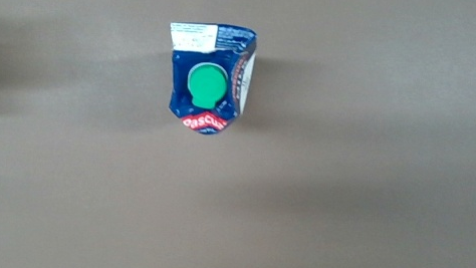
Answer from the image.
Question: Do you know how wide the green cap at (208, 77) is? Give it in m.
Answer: 0.031

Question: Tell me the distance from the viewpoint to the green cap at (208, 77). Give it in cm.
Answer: 31.4

